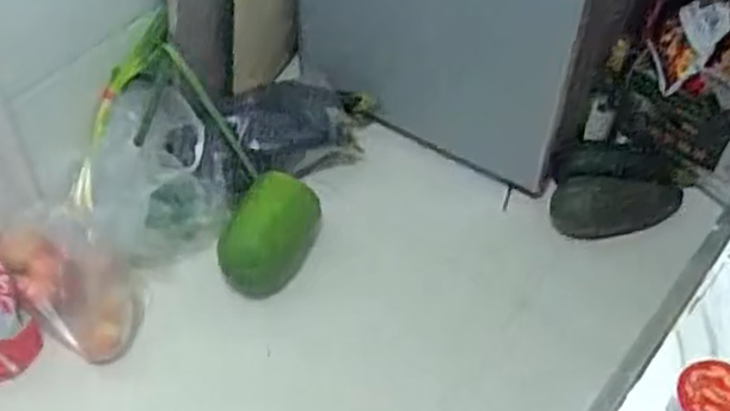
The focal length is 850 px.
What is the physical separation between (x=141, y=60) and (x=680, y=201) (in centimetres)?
108.5

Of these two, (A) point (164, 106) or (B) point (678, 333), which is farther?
(A) point (164, 106)

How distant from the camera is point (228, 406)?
144.3cm

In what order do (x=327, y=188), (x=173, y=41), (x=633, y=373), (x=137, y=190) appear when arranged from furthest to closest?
(x=327, y=188)
(x=173, y=41)
(x=137, y=190)
(x=633, y=373)

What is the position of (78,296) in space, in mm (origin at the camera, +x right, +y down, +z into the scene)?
(-489, 156, 1426)

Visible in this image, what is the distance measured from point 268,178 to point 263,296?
0.213 m

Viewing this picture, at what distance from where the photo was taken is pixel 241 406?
1.439m

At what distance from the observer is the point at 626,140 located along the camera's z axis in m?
1.717

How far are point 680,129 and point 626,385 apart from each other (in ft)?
4.081

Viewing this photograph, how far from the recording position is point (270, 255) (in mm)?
1499

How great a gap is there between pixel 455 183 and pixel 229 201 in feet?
1.704

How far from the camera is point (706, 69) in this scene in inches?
64.36

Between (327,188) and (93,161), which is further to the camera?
(327,188)

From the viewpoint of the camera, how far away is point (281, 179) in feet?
4.993

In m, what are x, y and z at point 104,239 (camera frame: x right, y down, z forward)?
(-0.470, 0.061, 1.514)

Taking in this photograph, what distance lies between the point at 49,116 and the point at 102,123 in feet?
0.380

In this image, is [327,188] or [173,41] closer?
[173,41]

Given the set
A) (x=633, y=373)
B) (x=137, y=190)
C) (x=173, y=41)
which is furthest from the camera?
(x=173, y=41)

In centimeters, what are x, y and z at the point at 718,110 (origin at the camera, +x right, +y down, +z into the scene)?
(67.8, -18.1, 166.0)

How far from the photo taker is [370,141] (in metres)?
1.783

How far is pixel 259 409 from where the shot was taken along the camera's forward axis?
4.762 ft

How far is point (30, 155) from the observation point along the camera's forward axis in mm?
1538

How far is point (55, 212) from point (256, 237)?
350 millimetres
